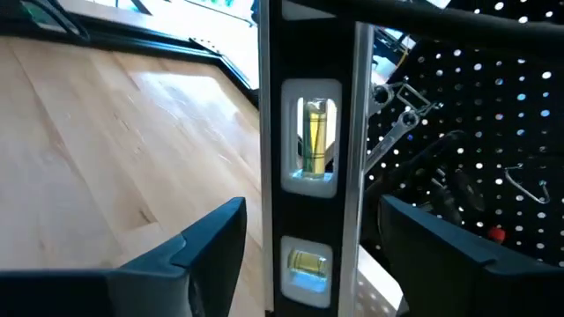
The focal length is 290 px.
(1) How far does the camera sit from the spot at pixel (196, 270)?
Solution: 6.2 cm
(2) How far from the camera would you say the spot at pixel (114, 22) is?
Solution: 52.4 cm
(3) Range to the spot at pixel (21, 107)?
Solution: 31.5 cm
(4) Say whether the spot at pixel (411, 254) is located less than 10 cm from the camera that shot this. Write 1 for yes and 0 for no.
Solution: 1
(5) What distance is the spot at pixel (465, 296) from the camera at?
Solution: 6.1 cm
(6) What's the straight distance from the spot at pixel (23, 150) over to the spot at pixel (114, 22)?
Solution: 35.0 cm
